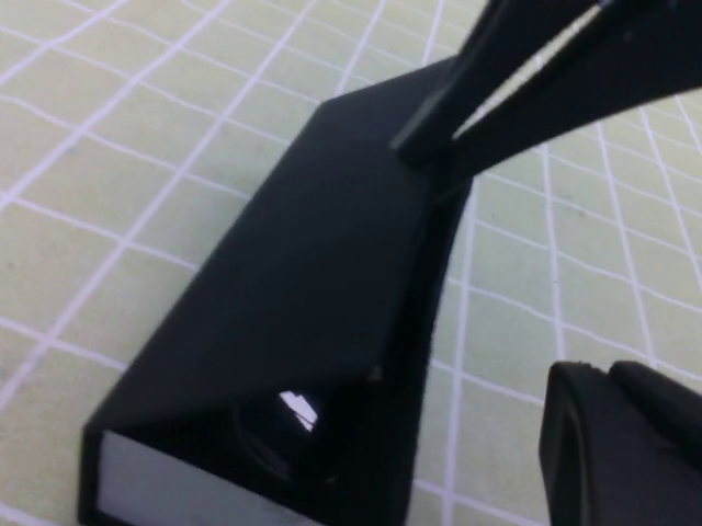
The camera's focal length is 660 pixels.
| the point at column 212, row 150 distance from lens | 27.0cm |
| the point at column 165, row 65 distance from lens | 30.6cm |
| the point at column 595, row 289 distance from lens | 28.5cm |
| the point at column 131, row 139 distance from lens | 25.8cm |
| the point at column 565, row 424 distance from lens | 9.9cm |
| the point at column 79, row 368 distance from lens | 17.9cm |
